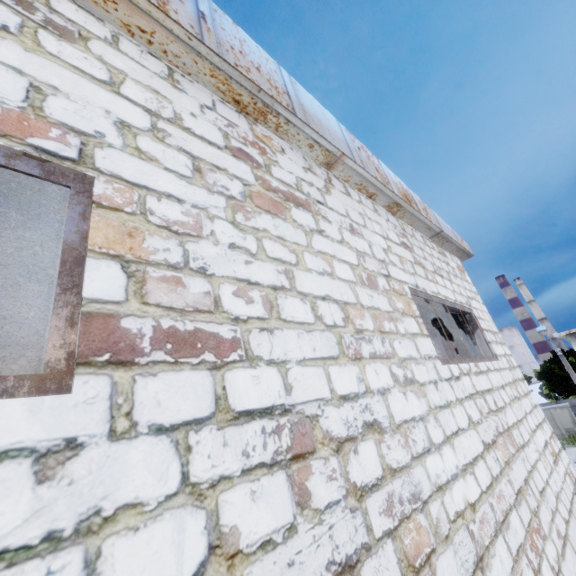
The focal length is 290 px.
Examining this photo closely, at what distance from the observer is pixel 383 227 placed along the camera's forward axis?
14.1ft

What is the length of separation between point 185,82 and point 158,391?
8.26 feet

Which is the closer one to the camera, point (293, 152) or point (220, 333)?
point (220, 333)

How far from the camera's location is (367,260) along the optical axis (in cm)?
331

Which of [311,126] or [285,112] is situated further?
[311,126]

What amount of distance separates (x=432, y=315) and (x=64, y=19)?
7.88 meters

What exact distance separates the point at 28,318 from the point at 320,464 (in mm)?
5446

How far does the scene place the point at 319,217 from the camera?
2971 mm

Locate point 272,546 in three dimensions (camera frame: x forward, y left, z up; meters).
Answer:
(1.21, 0.07, -1.09)

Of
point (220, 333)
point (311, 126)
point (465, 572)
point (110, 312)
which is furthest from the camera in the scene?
point (311, 126)

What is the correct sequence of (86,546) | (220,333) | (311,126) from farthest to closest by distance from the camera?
(311,126), (220,333), (86,546)

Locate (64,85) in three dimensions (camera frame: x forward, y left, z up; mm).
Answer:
(1582, 1229, 1115)

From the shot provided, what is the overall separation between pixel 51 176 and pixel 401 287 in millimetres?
3477

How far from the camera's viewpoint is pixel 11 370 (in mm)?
7668

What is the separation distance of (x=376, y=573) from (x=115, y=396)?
1599 mm

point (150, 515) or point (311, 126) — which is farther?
point (311, 126)

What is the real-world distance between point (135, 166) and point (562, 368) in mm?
52314

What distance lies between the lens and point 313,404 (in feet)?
5.71

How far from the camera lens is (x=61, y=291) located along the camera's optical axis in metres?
1.15

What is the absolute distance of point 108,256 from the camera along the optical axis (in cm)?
131

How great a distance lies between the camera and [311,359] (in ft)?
6.27

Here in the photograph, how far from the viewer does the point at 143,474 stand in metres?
1.04

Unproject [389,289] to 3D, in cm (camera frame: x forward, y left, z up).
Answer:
(335, -118, -2)
